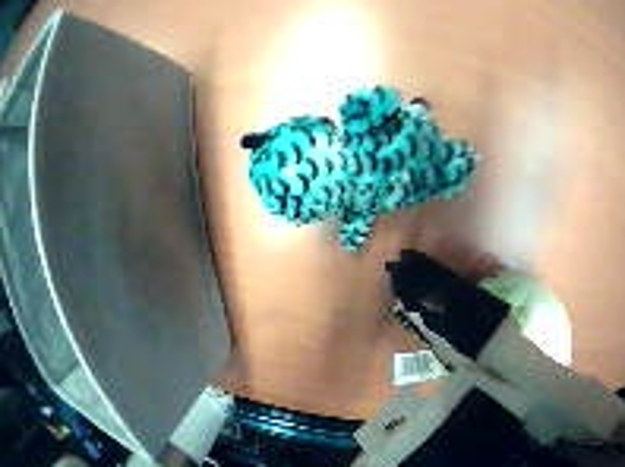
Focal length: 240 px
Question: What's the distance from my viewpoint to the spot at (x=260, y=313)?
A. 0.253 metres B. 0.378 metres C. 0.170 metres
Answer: A

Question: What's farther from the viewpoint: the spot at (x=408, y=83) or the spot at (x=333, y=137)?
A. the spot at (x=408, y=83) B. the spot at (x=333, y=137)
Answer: A

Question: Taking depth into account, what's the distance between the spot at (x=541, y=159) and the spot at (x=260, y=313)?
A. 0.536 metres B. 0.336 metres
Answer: B

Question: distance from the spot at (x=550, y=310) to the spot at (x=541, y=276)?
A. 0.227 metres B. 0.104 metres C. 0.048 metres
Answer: B

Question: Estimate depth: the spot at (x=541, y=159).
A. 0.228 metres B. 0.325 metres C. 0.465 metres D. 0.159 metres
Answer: D

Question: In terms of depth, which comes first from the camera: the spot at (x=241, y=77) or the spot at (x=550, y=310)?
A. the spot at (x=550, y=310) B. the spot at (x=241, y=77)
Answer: A

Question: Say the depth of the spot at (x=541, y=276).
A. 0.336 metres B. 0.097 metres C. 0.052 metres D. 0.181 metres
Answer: D

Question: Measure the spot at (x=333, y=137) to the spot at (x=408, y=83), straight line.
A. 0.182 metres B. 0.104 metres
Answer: B

